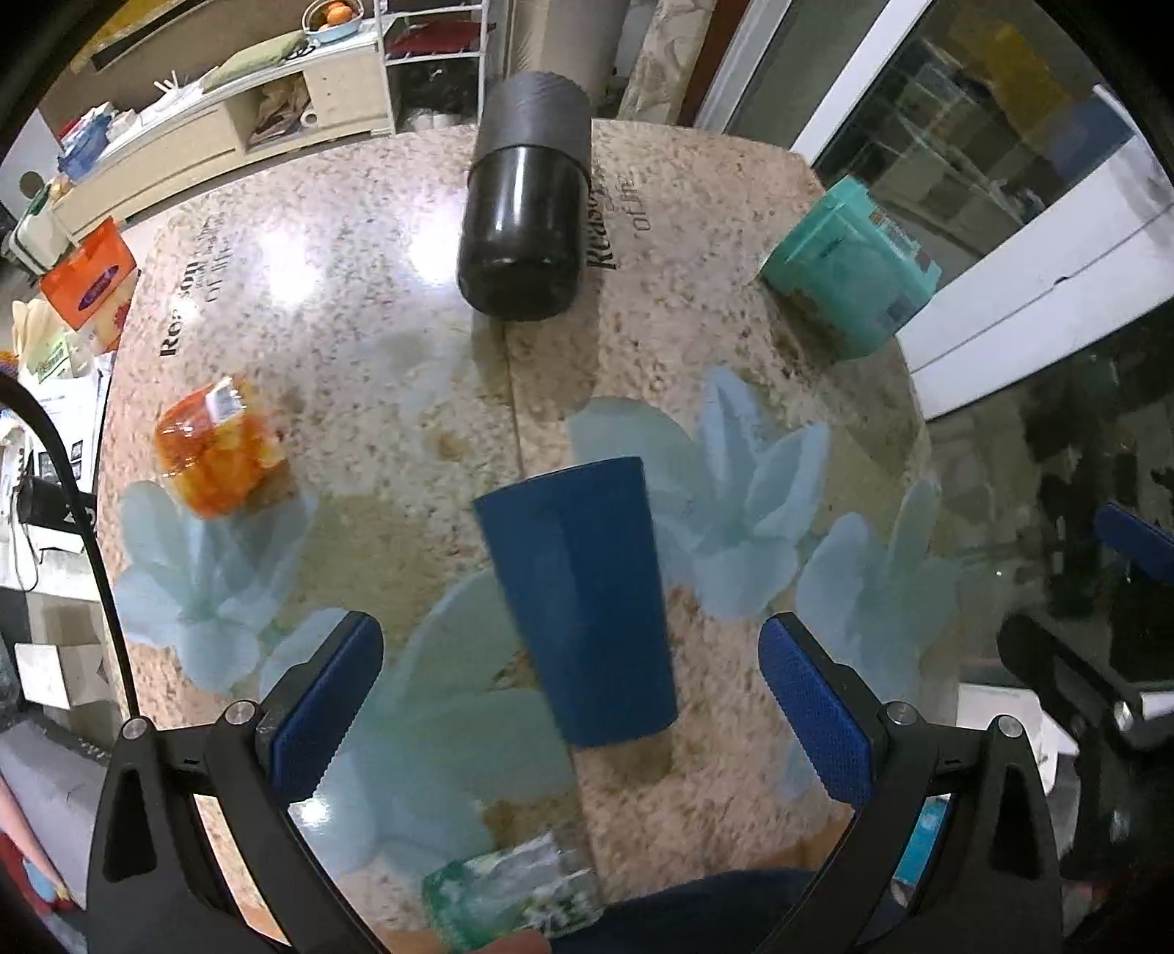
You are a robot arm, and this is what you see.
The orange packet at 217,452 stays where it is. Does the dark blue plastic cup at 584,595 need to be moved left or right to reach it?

left

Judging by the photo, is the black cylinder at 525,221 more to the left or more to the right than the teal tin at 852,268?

left

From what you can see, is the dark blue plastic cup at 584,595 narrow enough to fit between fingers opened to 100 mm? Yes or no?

yes

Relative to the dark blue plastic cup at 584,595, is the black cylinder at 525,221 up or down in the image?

up

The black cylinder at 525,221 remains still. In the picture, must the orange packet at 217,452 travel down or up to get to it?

up

